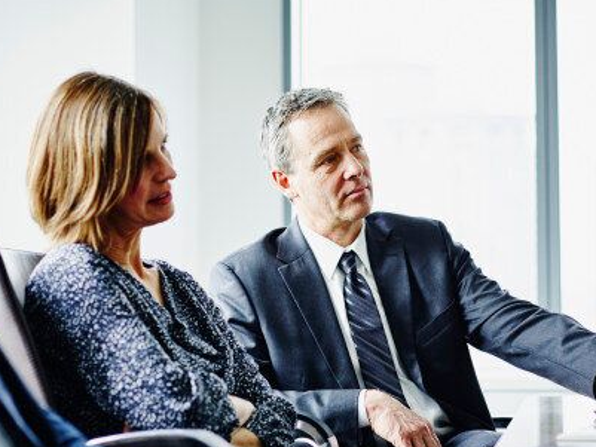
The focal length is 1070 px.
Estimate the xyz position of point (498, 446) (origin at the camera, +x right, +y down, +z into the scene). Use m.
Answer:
(0.32, 0.35, 1.68)

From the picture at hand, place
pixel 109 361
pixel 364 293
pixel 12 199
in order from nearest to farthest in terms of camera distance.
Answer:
1. pixel 109 361
2. pixel 364 293
3. pixel 12 199

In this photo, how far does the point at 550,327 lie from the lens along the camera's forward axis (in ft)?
8.22

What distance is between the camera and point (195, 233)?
4.84 m

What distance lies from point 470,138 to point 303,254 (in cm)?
248

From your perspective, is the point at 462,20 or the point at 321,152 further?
the point at 462,20

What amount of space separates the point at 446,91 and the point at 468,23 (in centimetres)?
33

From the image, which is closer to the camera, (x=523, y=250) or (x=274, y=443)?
(x=274, y=443)

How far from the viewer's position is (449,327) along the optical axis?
8.80 ft

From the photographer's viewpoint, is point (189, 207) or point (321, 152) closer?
point (321, 152)

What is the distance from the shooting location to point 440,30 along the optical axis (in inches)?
199

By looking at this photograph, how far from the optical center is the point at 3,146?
14.1ft

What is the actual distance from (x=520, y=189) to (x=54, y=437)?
372 centimetres

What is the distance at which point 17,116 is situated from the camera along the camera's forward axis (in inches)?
169

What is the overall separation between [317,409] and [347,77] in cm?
301

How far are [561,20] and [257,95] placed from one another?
1444 millimetres

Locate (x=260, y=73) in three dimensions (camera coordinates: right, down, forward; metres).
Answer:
(-0.17, -0.69, 4.96)

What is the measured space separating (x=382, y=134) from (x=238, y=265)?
2.51 meters

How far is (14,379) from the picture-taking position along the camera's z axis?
152 cm

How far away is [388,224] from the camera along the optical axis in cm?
281

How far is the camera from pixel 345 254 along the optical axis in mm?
2718

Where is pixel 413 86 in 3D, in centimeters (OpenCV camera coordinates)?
(55, -65, 509)

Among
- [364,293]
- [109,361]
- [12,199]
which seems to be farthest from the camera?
[12,199]
